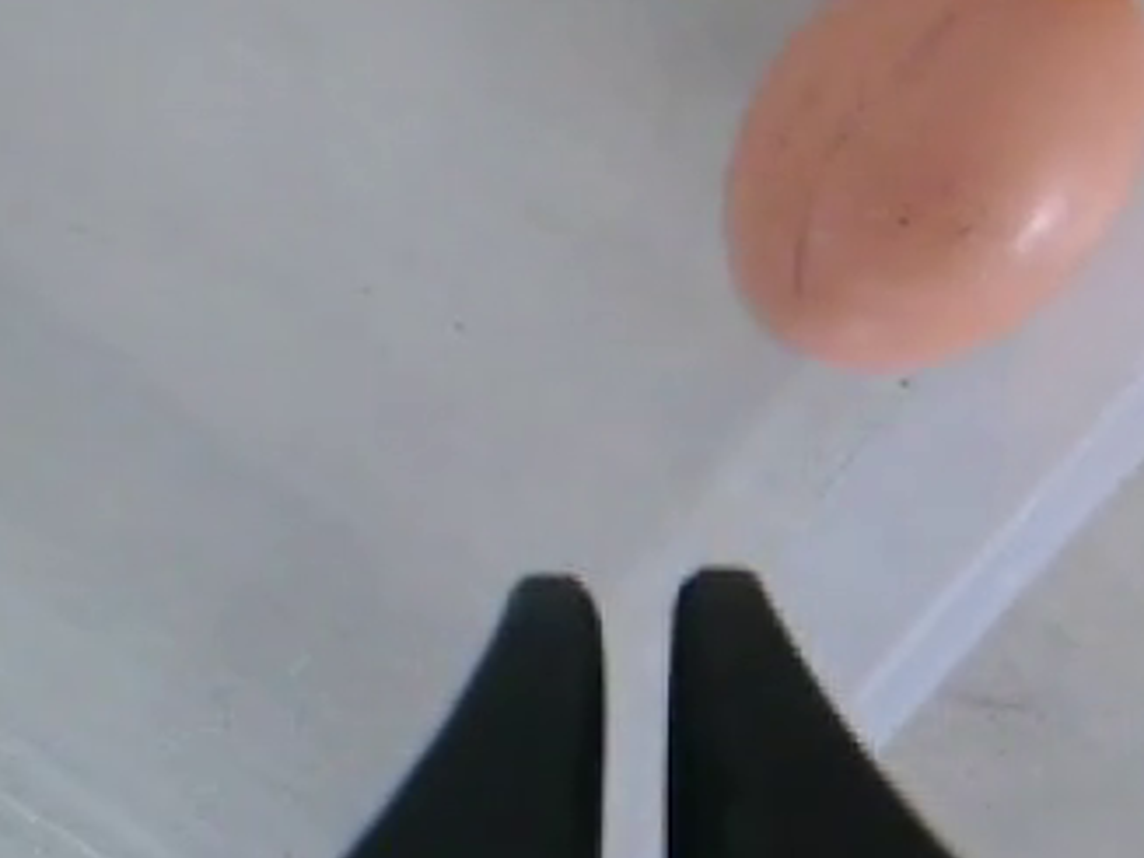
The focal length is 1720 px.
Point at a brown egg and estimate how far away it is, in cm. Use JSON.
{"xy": [942, 145], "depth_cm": 18.5}
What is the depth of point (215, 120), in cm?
24.3
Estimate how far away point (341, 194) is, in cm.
24.4
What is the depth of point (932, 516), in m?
0.245
